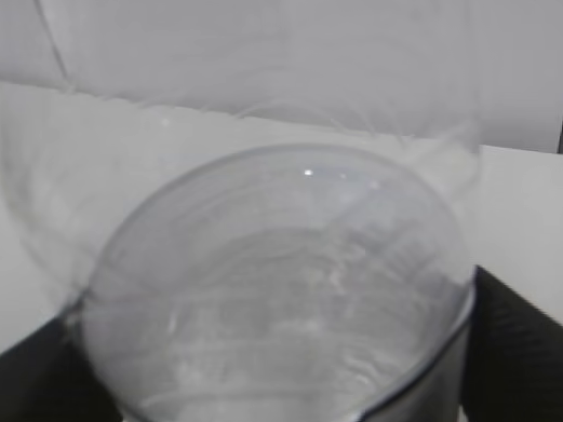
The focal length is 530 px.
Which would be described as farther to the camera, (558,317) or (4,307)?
(4,307)

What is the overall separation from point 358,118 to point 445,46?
0.07m

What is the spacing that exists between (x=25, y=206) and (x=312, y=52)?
8.27 inches

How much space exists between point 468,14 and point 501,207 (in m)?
0.11

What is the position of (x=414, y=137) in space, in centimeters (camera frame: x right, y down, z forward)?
(8.7, -4.8, 34.1)

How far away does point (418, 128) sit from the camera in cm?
33.8

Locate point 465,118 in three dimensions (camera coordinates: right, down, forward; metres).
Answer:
(0.115, -0.058, 0.327)

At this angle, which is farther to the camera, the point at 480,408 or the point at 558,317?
the point at 558,317

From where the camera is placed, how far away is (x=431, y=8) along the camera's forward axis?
0.29 metres

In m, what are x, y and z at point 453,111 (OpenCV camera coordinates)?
(0.107, -0.062, 0.326)

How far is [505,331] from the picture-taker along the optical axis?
0.09 meters

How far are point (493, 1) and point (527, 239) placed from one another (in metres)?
0.13

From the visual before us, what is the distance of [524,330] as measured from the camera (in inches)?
3.29

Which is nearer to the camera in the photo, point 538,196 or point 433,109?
point 538,196

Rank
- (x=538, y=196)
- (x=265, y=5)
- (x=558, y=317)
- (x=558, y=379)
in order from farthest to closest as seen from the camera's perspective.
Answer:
(x=265, y=5) > (x=538, y=196) > (x=558, y=317) > (x=558, y=379)

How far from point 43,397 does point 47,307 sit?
0.714ft

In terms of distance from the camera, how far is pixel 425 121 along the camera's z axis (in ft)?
1.09

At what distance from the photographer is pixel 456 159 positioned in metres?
0.32

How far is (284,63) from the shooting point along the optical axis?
34.4cm

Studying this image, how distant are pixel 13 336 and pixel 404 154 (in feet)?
0.78

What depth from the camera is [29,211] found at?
1.137 ft

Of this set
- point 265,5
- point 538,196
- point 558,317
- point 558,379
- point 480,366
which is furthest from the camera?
point 265,5

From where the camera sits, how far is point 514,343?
8.5cm
